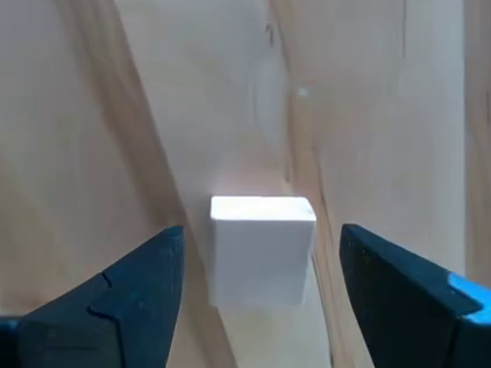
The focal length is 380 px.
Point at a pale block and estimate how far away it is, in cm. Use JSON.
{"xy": [257, 250], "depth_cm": 11.0}
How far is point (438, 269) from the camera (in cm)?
7.7
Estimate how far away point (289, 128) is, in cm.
11.1
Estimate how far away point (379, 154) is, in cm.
11.5
